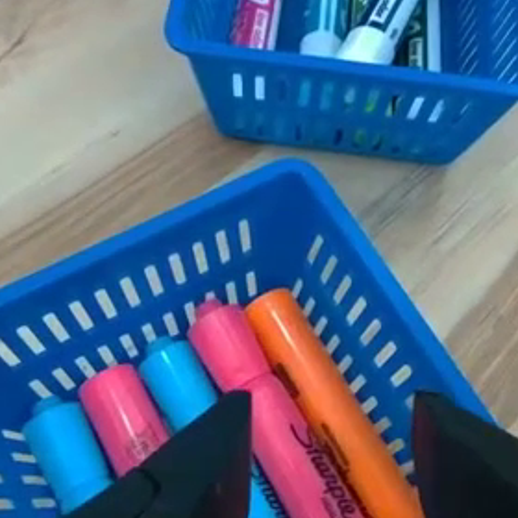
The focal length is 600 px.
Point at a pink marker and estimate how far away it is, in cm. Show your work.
Pixel: (304, 485)
Edges: (278, 495), (331, 464)
Apparent size = √((331 - 278)² + (495 - 464)²) = 61 px
Physical size ≈ 1.6 cm
Distance = focal length · physical size / apparent size = 600 · 1.6 / 61 = 15.7 cm
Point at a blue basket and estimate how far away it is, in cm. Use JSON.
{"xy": [291, 98], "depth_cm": 19.0}
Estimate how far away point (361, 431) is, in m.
0.169
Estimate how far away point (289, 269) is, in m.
0.183
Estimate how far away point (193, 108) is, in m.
0.231
